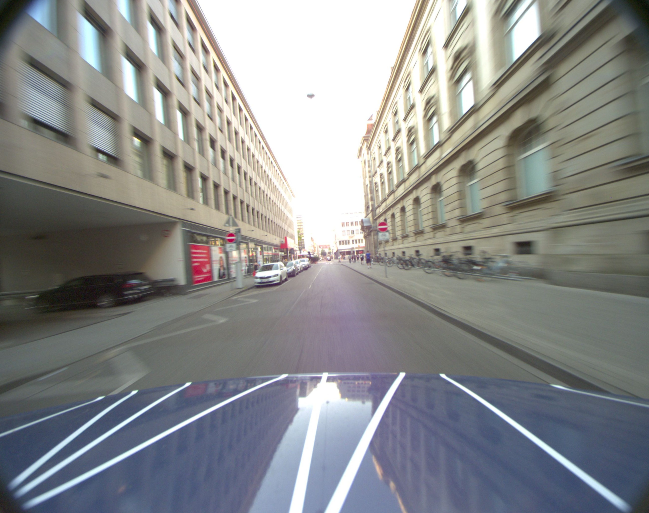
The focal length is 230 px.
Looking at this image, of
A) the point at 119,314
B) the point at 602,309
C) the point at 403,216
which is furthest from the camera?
the point at 403,216

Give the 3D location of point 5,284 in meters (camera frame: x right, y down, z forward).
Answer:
(-21.37, 1.68, 15.19)

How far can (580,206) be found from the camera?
6.06 metres

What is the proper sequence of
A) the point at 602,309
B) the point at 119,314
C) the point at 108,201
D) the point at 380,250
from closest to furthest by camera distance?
the point at 602,309, the point at 108,201, the point at 119,314, the point at 380,250

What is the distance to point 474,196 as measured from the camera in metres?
12.0

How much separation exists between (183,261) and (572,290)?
15.7 meters

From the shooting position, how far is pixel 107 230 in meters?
12.3

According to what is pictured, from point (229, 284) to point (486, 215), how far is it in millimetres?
16555

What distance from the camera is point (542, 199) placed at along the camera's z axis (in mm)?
7644

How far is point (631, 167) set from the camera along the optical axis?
490 centimetres

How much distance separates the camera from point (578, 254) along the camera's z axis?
598cm

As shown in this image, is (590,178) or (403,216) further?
(403,216)

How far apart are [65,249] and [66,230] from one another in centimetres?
149

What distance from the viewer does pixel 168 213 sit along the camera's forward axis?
1141 centimetres

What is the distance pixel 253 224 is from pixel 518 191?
21889 millimetres

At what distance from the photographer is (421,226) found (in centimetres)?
1913

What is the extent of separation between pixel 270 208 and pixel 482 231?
91.1 ft

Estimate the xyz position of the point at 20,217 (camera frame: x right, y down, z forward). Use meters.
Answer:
(-11.60, -1.58, 8.67)

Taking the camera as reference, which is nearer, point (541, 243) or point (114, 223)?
point (541, 243)

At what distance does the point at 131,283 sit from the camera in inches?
400

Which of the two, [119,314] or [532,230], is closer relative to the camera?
[532,230]

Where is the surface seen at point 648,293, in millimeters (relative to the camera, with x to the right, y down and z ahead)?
(6637, 712, 4691)

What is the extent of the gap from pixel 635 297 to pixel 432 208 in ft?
39.3
